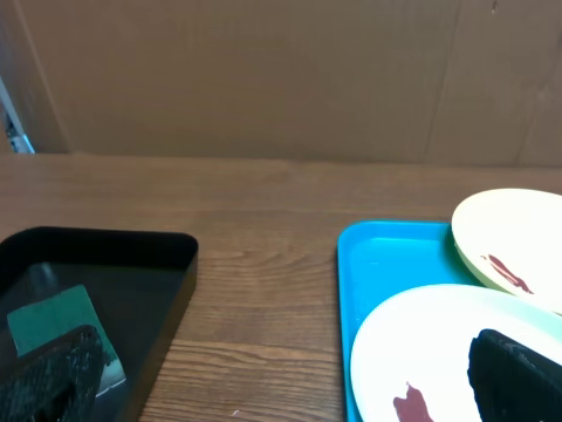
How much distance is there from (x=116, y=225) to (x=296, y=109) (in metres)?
0.306

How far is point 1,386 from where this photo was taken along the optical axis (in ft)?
0.209

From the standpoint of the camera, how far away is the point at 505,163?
58.4 cm

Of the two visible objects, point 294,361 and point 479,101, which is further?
point 479,101

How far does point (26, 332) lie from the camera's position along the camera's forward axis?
0.274m

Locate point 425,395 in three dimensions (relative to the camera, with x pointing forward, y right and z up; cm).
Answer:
(25.3, 9.8, -12.5)

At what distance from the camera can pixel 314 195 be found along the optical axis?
0.514 m

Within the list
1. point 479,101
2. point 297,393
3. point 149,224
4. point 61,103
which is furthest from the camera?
point 61,103

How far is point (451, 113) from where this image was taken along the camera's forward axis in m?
0.553

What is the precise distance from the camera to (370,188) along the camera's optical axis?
52.8 centimetres

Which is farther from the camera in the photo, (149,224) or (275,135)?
(275,135)

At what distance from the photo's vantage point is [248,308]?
1.096ft

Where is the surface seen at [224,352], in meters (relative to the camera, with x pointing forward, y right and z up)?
(0.295, -0.044, -0.110)

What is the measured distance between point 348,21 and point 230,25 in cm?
16.2

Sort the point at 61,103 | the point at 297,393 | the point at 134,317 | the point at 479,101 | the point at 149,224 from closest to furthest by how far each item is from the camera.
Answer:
the point at 297,393
the point at 134,317
the point at 149,224
the point at 479,101
the point at 61,103

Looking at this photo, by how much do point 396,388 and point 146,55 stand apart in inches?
21.52

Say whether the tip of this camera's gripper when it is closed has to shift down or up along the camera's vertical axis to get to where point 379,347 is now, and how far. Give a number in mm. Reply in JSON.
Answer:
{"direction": "down", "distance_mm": 65}

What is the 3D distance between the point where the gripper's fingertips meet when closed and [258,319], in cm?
23.7

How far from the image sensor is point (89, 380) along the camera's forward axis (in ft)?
0.294

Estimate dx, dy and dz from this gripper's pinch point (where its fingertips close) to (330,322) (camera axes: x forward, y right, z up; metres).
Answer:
(0.223, 0.041, -0.060)

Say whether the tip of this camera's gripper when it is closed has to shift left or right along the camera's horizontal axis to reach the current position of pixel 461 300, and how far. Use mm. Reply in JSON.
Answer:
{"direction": "right", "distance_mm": 149}

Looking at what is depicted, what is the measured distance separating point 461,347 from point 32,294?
1.226 ft

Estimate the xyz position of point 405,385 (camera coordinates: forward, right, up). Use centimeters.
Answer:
(26.0, 8.6, -12.0)

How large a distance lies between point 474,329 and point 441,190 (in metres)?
0.262

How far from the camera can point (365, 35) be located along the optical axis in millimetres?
512

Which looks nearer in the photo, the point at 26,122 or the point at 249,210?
the point at 249,210

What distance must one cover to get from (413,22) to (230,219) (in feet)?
1.155
